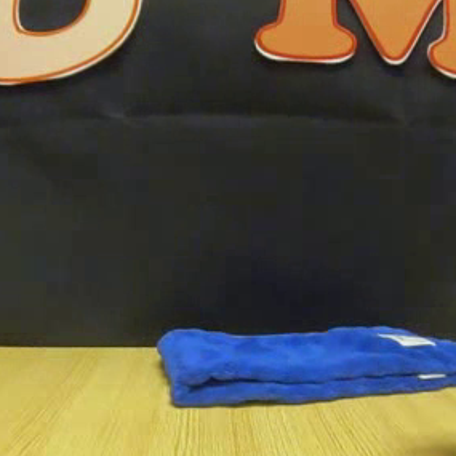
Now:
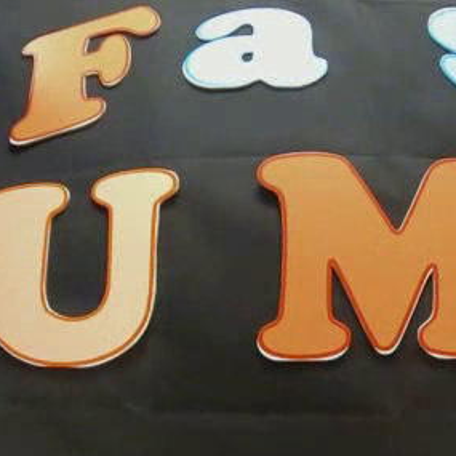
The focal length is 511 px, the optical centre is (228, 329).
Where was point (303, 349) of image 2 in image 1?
[304, 50]
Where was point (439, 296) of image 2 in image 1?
[449, 21]
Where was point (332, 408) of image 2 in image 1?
[335, 113]
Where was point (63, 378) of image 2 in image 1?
[35, 95]
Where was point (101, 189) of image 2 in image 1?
out of view
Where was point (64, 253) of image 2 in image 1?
out of view
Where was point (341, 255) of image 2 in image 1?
out of view
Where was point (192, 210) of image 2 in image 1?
out of view
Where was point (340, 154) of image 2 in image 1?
out of view
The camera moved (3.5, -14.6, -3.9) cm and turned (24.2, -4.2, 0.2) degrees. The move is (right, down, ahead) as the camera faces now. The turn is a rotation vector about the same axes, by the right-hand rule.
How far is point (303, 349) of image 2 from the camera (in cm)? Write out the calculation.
Same point in image 1: (304, 50)
Lens distortion: too large to triangulate
Estimated depth ~ 67.7 cm
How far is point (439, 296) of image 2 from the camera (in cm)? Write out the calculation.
Same point in image 1: (449, 21)
Lens distortion: too large to triangulate
Estimated depth ~ 67.0 cm
